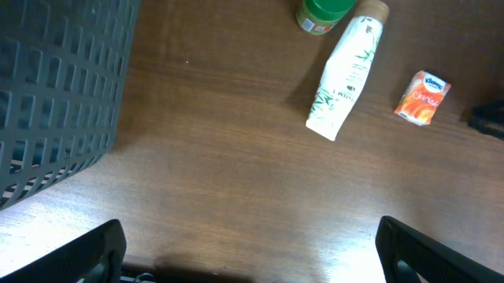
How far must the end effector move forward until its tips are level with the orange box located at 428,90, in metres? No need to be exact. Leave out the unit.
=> 0.32
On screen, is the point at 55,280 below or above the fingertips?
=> below
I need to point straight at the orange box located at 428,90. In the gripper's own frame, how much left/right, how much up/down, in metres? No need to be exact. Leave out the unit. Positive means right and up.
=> 0.27, -0.03
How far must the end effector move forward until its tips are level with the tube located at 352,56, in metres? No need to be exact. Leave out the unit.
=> 0.33
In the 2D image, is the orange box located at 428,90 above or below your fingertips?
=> above
